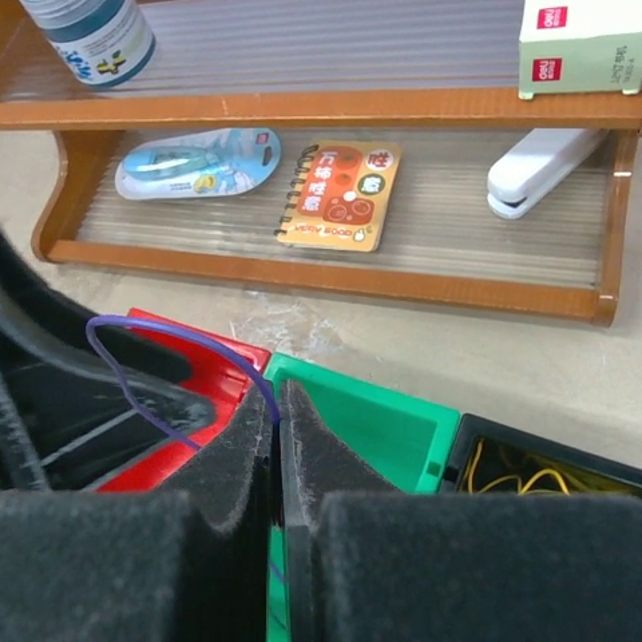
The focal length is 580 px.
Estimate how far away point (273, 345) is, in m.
0.464
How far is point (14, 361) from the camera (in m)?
0.213
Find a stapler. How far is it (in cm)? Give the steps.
Pixel: (541, 170)
Edges: (520, 139), (559, 183)
Size in the image = sqrt((559 - 520)^2 + (183 - 139)^2) = 59 px
Physical size ≈ 4.2 cm
Depth = focal length * physical size / size in the image = 580 * 4.2 / 59 = 41.3 cm
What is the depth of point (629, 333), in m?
0.383
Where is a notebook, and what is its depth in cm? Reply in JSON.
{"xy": [341, 198], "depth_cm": 46.5}
